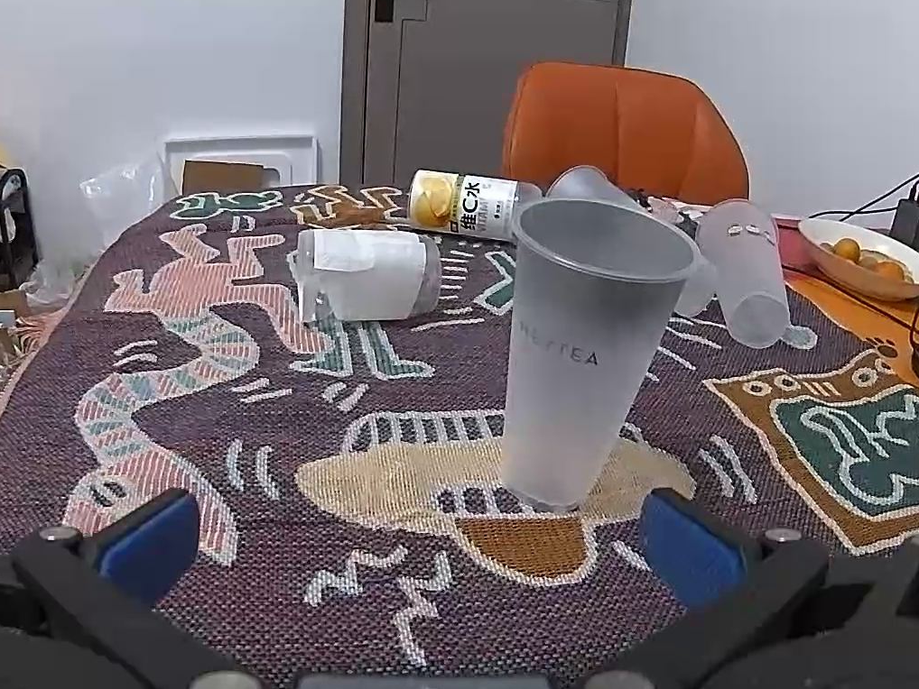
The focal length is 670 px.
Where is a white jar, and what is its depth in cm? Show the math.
Pixel: (363, 274)
Endpoints: (295, 275), (440, 275)
Apparent size = 440 - 295 = 145 px
True size: about 10.3 cm
Depth = focal length * true size / apparent size = 670 * 10.3 / 145 = 47.6 cm
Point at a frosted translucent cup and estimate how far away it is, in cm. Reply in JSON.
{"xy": [575, 364], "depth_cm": 27.2}
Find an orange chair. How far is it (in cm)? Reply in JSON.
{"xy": [625, 130], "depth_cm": 106.4}
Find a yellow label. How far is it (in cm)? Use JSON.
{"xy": [462, 202], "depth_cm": 61.6}
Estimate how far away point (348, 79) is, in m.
1.77
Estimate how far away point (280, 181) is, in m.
1.83
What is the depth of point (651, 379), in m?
0.44
